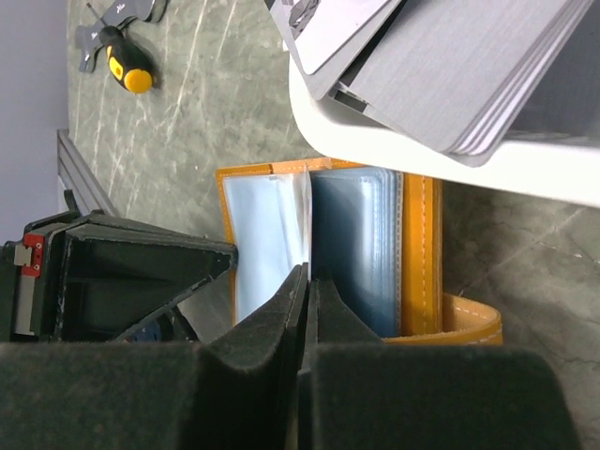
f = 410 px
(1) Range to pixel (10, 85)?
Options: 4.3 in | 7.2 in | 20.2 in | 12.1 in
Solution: 20.2 in
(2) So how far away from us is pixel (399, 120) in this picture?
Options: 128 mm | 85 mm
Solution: 85 mm
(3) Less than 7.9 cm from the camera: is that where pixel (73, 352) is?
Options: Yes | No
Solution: Yes
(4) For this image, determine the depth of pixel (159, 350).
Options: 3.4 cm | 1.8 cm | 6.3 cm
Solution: 3.4 cm
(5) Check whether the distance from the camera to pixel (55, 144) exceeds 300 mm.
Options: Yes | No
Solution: Yes
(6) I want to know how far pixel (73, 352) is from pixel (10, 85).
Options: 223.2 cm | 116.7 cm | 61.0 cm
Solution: 61.0 cm
